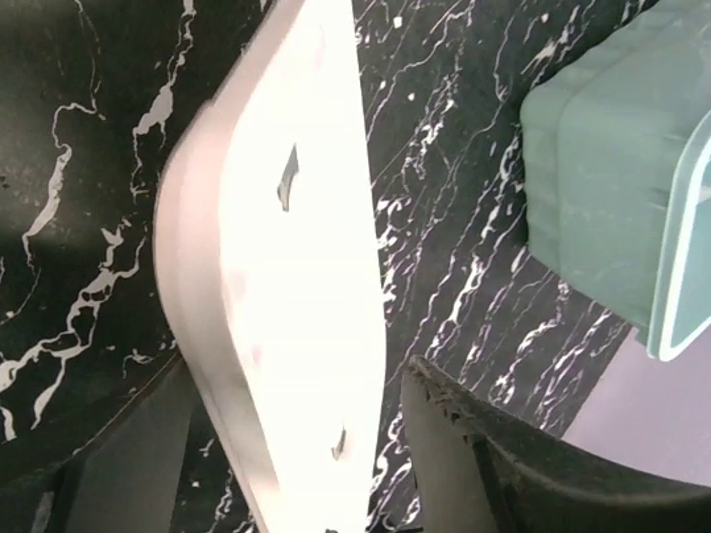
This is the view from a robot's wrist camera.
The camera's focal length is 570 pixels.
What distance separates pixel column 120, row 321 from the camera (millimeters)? 315 millimeters.
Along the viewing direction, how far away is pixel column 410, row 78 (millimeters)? 369 millimeters.
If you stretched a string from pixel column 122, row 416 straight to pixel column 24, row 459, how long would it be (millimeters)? 20 millimeters.
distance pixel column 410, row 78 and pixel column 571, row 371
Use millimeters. 508 millimeters.
